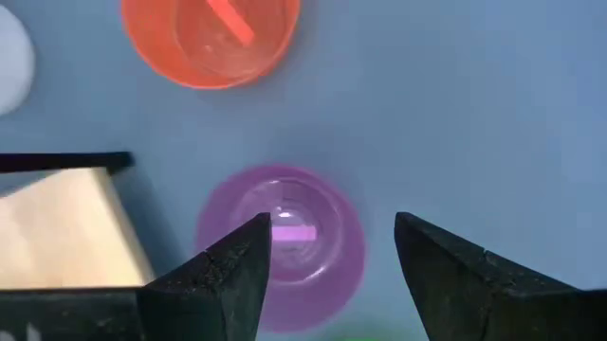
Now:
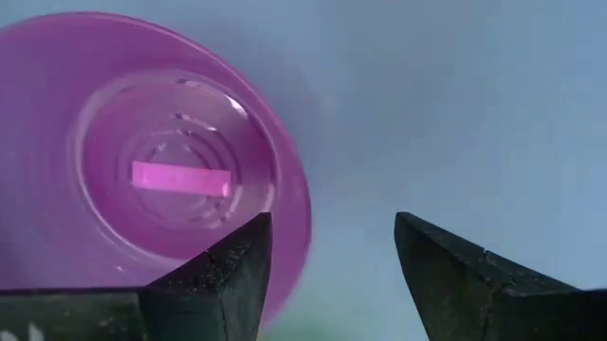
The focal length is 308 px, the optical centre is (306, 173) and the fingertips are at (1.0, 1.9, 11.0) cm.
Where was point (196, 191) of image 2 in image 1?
[297, 239]
